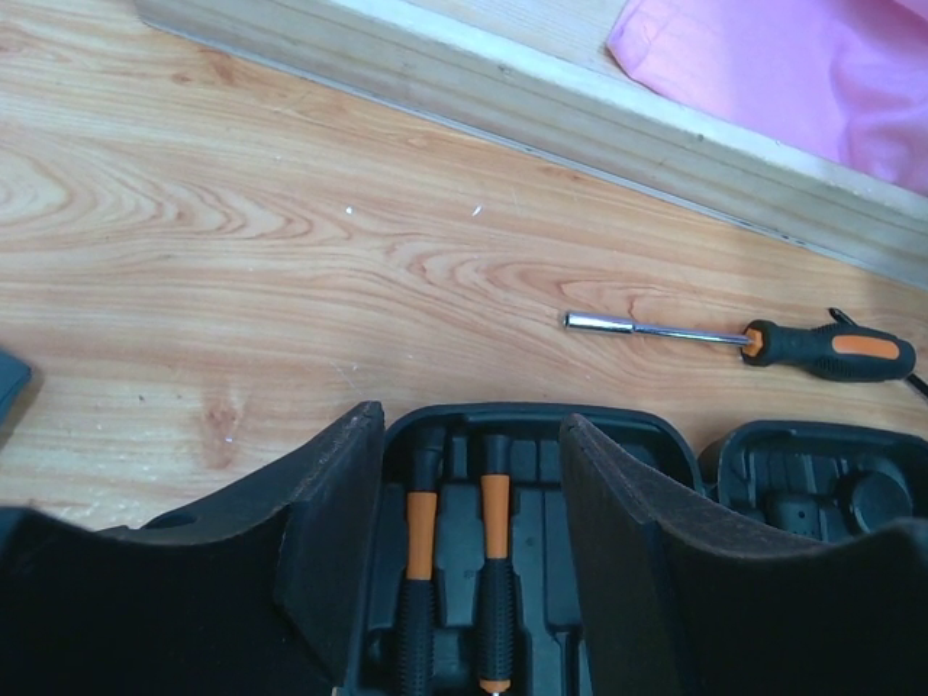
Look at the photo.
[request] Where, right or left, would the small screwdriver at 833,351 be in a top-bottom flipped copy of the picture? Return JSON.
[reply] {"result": "right"}
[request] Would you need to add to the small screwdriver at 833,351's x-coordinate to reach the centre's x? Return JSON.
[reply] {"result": "no"}
